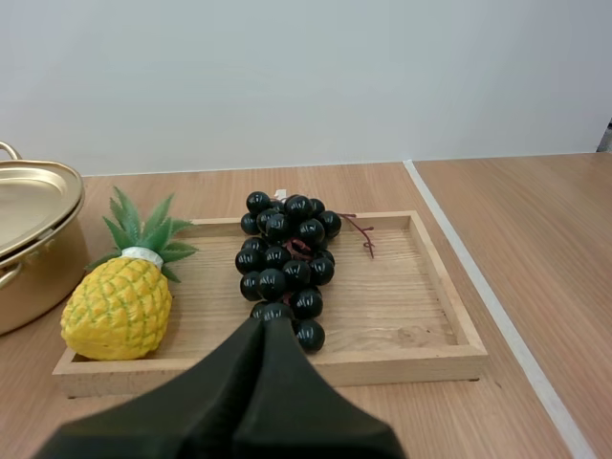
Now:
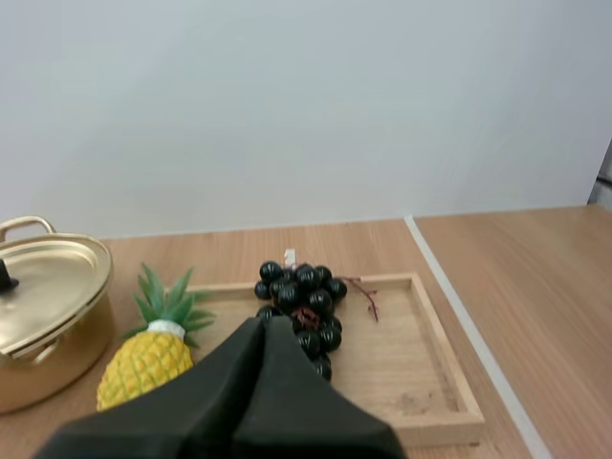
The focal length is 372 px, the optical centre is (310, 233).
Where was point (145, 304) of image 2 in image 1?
[118, 229]
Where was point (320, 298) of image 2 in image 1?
[312, 228]
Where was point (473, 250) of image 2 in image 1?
[476, 192]
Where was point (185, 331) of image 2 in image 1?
[162, 261]
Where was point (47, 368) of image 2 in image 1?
[10, 296]
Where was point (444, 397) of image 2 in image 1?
[442, 332]
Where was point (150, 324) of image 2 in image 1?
[124, 251]
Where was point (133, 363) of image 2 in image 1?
[101, 287]
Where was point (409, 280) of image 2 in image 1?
[408, 218]
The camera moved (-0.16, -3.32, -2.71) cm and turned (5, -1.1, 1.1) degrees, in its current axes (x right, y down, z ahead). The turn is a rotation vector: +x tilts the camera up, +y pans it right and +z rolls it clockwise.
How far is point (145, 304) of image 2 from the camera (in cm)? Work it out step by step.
Same point in image 1: (118, 229)
Lens distortion: small
Without the rotation = (118, 229) rotated by (-5, 1.1, -1.1) degrees = (127, 265)
Shift in y = 265 - 304 = -39 px
Pixels from centre = 265 - 233 = 32 px
Depth = (focal length × move down - pixels from centre × move ahead) / shift = (372 × (-3.32) - 32 × (-2.71)) / (-39) = (-1235.04 - (-86.72)) / (-39) = -1148.32 / (-39) = 29.4 cm
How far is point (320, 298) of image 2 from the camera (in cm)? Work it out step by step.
Same point in image 1: (312, 228)
Lens distortion: small
Without the rotation = (312, 228) rotated by (-5, 1.1, -1.1) degrees = (319, 260)
Shift in y = 260 - 298 = -38 px
Pixels from centre = 260 - 233 = 27 px
Depth = (focal length × move down - pixels from centre × move ahead) / shift = (372 × (-3.32) - 27 × (-2.71)) / (-38) = (-1235.04 - (-73.17)) / (-38) = -1161.87 / (-38) = 30.6 cm
